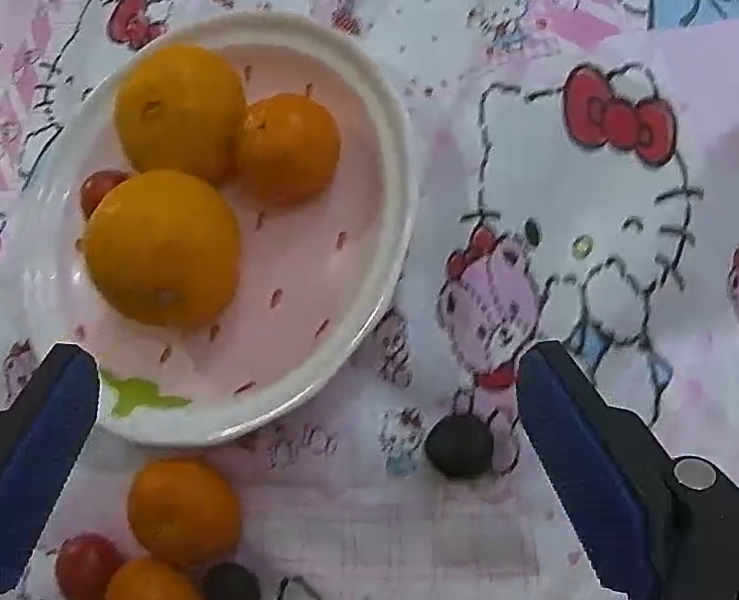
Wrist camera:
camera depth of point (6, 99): 12.5 in
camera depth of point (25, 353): 10.8 in
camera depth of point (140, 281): 8.5 in
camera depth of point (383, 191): 9.0 in
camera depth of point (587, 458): 3.6 in
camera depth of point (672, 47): 7.7 in
